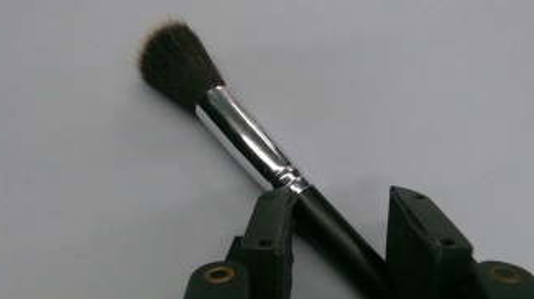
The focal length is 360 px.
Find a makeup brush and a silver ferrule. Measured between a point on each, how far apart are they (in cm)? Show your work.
Makeup brush: pixel (179, 71), depth ≈ 10.5 cm
Silver ferrule: pixel (242, 135), depth ≈ 10.4 cm
Difference across the image ≈ 2.7 cm
Depth difference = 10.5 - 10.4 = 0.1 cm
Total distance = √(difference across the image² + depth difference²) = √(2.7² + 0.1²) = 2.7 cm
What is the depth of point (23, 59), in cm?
12.8
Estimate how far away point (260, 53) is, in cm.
14.3
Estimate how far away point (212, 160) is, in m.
0.121
